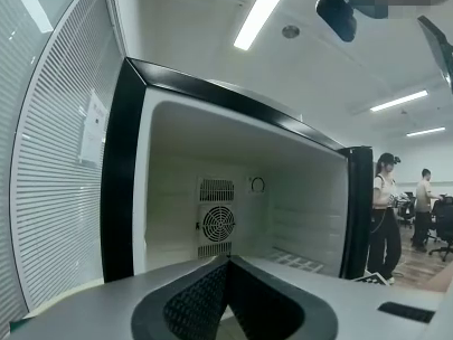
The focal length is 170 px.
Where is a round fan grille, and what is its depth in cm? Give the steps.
Pixel: (216, 219)
Endpoints: (218, 206), (218, 242)
Apparent size = 242 - 206 = 36 px
True size ≈ 8.4 cm
Depth = focal length * true size / apparent size = 170 * 8.4 / 36 = 39.7 cm
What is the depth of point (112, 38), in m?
0.978
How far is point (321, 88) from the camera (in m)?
3.160
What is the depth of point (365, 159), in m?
0.299
